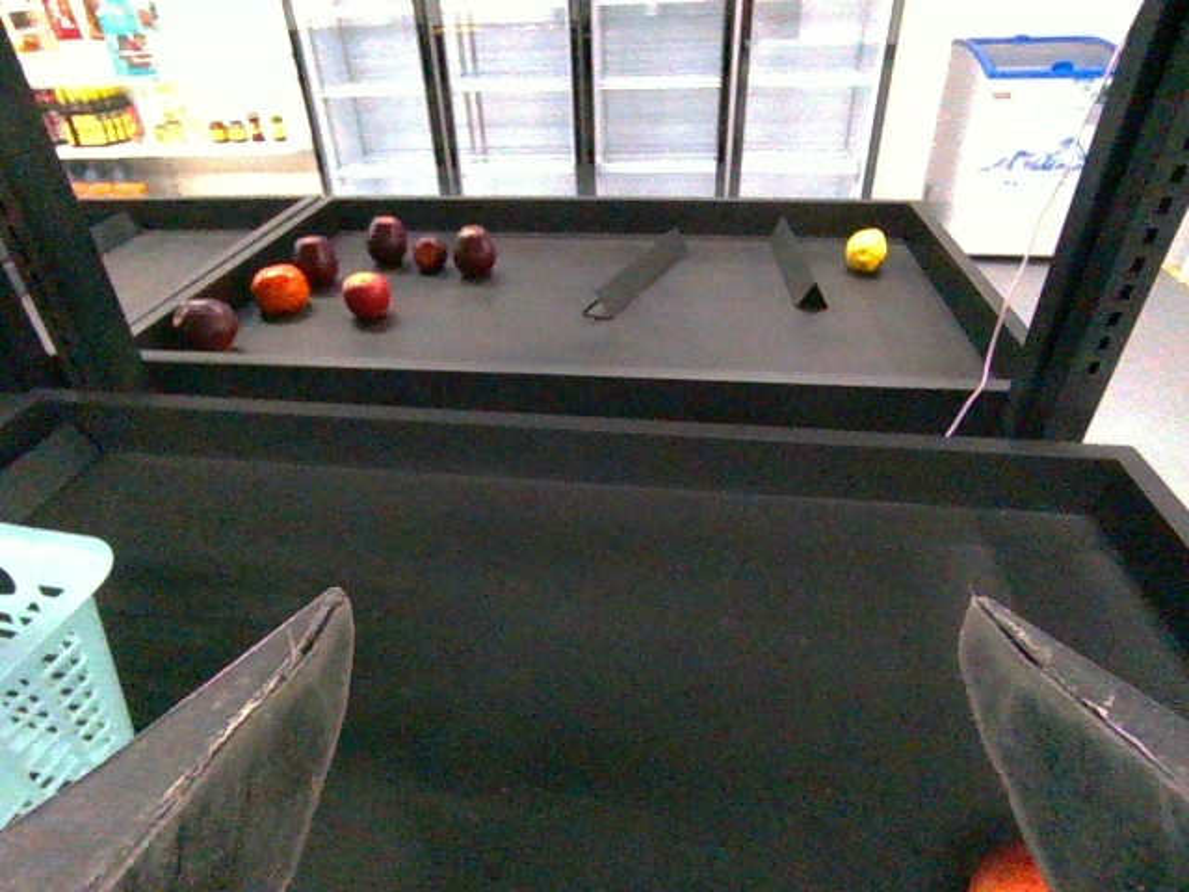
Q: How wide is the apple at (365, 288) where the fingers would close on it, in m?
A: Around 0.074 m, I'd say.
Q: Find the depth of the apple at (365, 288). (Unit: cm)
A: 118.6 cm or so.
